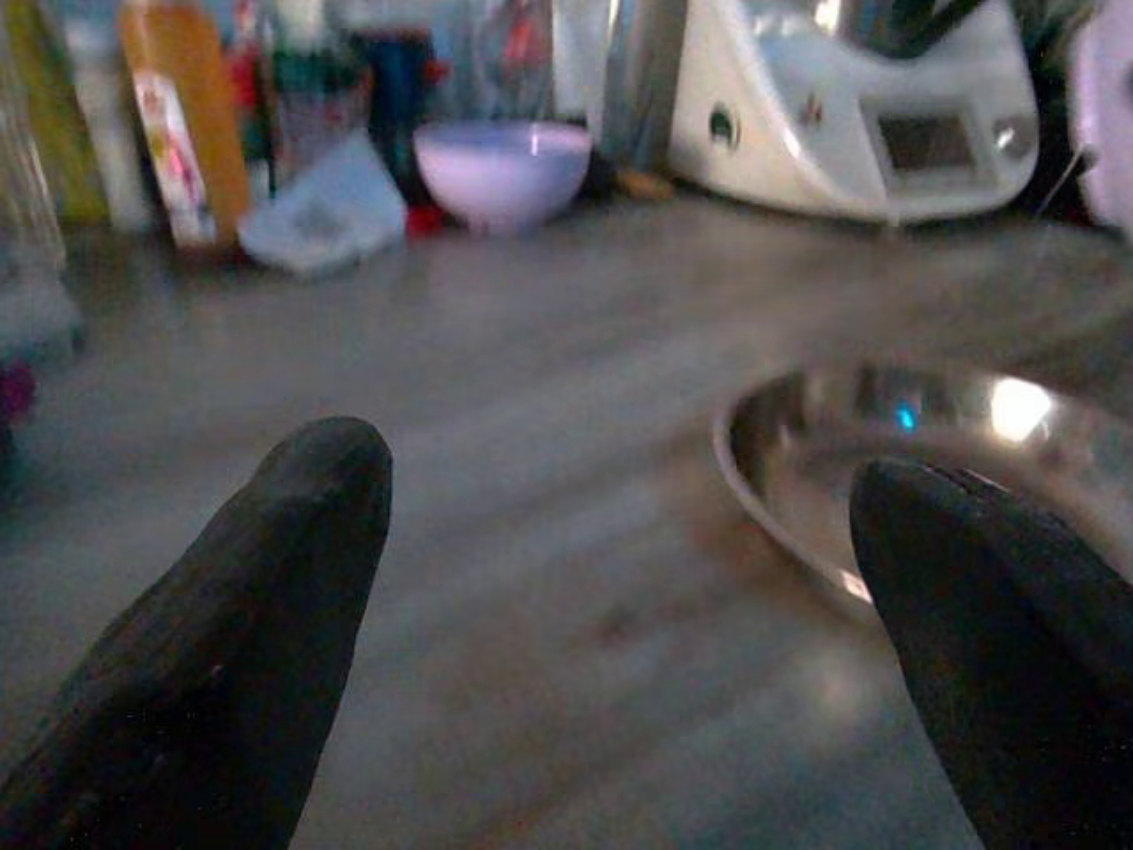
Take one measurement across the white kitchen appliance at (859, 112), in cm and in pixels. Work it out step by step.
True size ≈ 31.3 cm
Edges: (675, 112), (1036, 112)
Size in the image = 1036 − 675 = 361 px
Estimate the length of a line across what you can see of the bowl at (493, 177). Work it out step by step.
True size ≈ 12.1 cm
Edges: (422, 177), (583, 177)
Size in the image = 583 − 422 = 161 px
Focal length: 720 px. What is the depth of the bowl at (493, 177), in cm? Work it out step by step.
Distance = focal length × true size ÷ size in the image = 720 × 12.1 ÷ 161 = 54.1 cm
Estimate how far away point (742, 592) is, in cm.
21.7
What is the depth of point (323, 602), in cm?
7.6
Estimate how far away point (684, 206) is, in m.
0.638
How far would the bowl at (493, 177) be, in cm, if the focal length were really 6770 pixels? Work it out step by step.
Distance = focal length × true size ÷ size in the image = 6770 × 12.1 ÷ 161 = 508.8 cm
